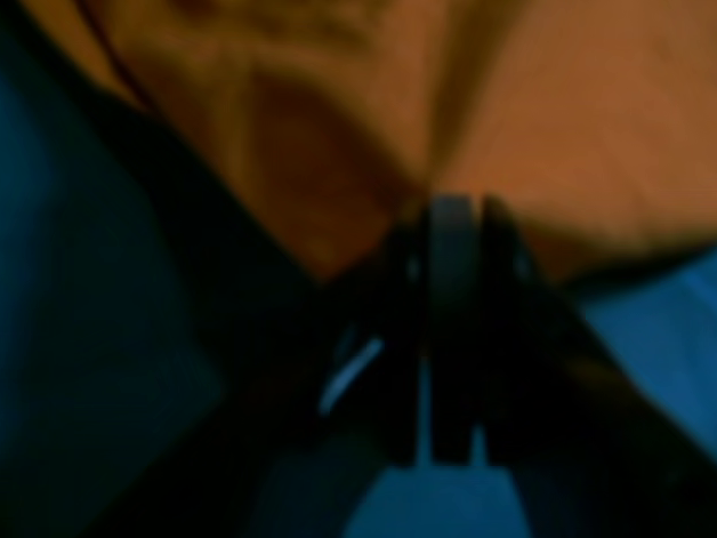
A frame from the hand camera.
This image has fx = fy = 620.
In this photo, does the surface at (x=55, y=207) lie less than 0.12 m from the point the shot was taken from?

no

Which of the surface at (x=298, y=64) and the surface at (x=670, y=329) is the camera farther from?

the surface at (x=670, y=329)

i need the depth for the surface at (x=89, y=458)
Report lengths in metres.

0.165 m

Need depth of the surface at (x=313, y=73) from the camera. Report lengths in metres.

0.171 m

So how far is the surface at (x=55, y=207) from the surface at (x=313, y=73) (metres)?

0.073 m

